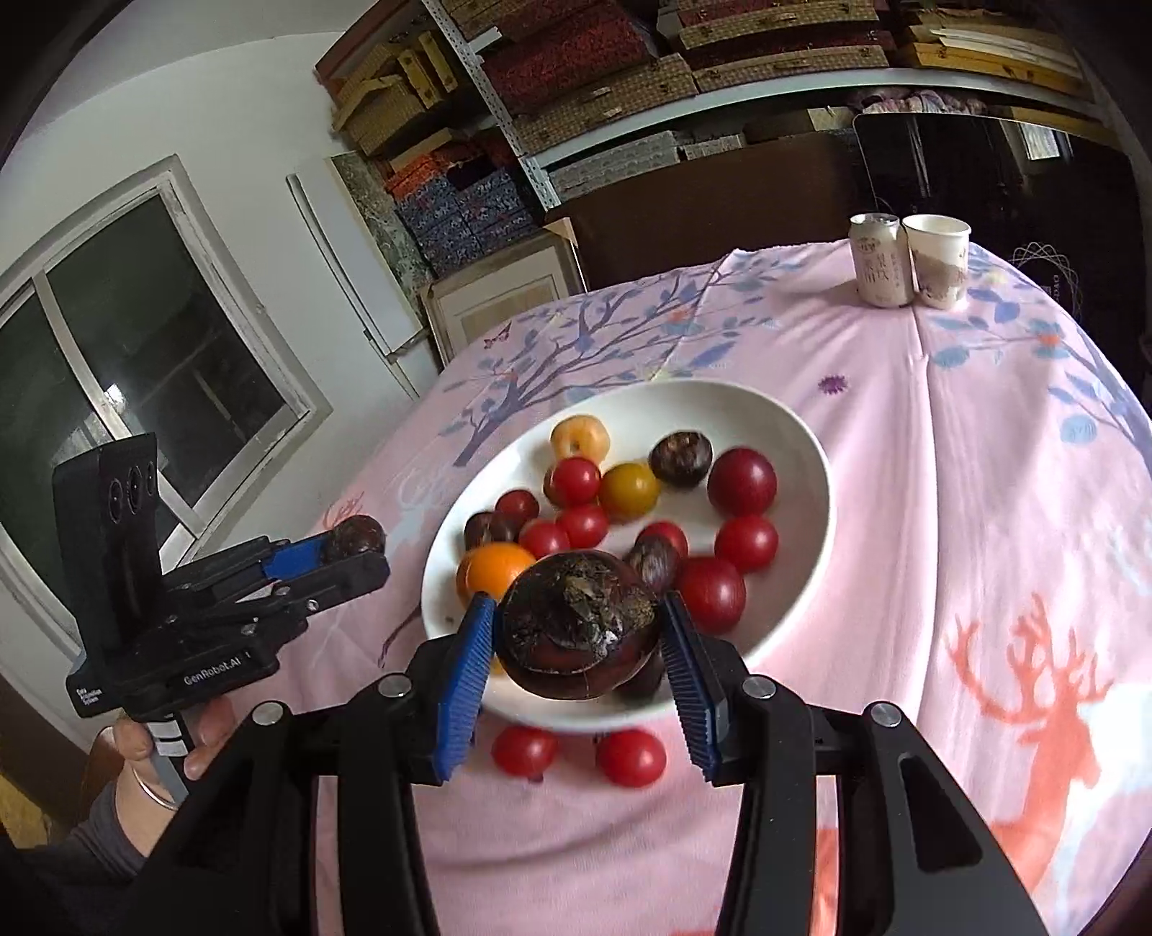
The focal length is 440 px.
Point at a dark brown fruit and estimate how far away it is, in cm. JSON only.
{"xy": [577, 628], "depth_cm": 10.4}
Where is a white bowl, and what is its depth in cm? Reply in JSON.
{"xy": [641, 414], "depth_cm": 33.6}
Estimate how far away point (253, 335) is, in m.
1.09
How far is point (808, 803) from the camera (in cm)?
4.6
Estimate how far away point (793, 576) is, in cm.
18.5
